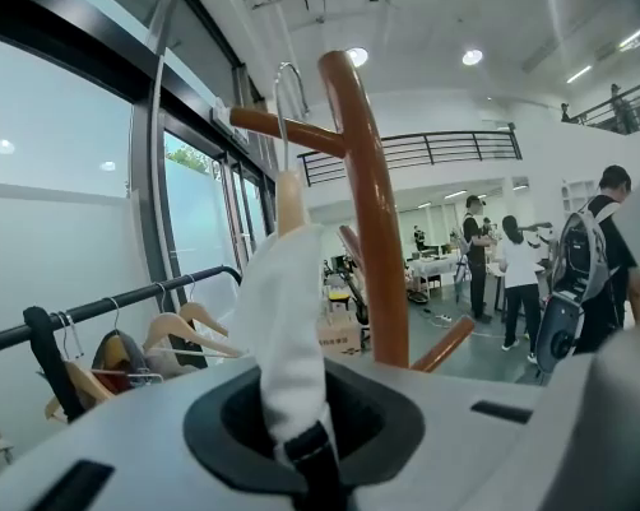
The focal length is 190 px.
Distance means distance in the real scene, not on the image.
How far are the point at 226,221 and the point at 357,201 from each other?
4.601ft

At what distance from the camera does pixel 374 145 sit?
127 millimetres

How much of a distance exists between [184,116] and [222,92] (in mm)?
1337

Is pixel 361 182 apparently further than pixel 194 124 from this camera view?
No

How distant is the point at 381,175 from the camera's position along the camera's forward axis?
13.1 cm

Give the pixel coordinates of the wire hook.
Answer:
[282, 103]

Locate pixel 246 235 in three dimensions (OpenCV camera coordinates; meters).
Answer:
(-0.609, -0.173, 1.521)

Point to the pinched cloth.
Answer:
(281, 316)

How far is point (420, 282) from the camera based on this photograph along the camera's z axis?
4103 millimetres

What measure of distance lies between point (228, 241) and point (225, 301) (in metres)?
0.447

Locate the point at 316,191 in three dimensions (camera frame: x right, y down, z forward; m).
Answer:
(-0.057, -1.447, 4.240)

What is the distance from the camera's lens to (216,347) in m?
0.340

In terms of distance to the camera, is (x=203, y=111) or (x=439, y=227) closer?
(x=203, y=111)

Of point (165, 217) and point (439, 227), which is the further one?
point (439, 227)

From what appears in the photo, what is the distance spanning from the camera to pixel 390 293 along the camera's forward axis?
0.140 m

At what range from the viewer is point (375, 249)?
13.7cm

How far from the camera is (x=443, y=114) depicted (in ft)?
12.723

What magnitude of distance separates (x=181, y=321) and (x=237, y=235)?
115.0cm

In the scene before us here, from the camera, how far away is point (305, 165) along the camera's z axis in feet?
13.983
